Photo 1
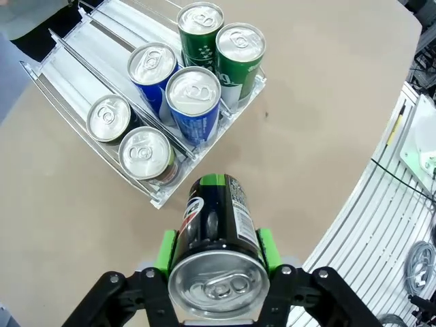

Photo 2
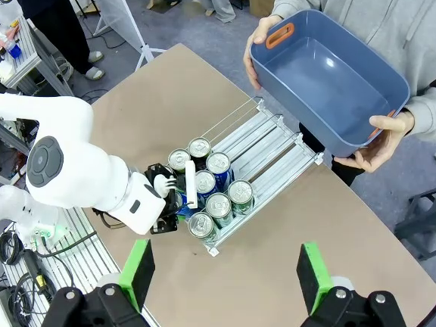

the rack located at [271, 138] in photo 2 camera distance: 73.7 centimetres
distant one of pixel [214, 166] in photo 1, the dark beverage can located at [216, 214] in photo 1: pixel [214, 166] in photo 1
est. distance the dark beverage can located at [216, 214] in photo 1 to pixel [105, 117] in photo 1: 17.2 centimetres
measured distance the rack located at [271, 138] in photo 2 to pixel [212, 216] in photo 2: 31.0 centimetres
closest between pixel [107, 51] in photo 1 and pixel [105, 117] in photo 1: pixel [105, 117] in photo 1
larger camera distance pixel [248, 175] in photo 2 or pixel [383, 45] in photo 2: pixel [248, 175] in photo 2
